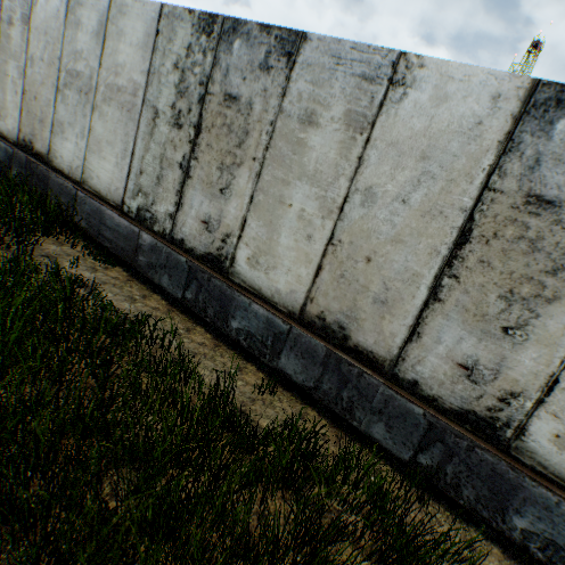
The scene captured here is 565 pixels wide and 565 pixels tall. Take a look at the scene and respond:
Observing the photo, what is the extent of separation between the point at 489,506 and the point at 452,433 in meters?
0.72

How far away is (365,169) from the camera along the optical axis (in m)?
3.75

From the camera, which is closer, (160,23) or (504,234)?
(504,234)

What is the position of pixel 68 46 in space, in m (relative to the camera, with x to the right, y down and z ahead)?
(-3.55, -3.95, 6.72)

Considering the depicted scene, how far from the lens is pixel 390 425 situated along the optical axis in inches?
144

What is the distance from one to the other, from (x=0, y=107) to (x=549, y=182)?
10.1 metres

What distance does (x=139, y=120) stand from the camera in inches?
227

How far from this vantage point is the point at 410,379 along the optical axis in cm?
356

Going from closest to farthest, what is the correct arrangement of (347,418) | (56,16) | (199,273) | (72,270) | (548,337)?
(548,337), (347,418), (199,273), (72,270), (56,16)

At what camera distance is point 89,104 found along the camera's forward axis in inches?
255

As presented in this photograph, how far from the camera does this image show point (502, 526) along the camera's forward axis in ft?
10.1

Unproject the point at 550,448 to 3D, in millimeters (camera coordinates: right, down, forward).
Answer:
(2314, 1431, 2874)

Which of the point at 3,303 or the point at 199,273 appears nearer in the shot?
the point at 3,303

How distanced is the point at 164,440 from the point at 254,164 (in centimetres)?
325

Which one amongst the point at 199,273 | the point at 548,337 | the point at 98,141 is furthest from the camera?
the point at 98,141

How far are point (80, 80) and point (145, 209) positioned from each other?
268cm

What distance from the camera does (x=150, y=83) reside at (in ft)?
18.3

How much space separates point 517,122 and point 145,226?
500cm

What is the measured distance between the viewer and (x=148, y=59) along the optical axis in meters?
5.57

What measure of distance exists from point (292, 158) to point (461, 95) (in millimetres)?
1830

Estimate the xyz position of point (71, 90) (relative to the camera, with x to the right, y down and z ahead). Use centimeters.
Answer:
(-356, -325, 677)

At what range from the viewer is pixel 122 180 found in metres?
6.11

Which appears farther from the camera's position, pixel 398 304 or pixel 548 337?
pixel 398 304
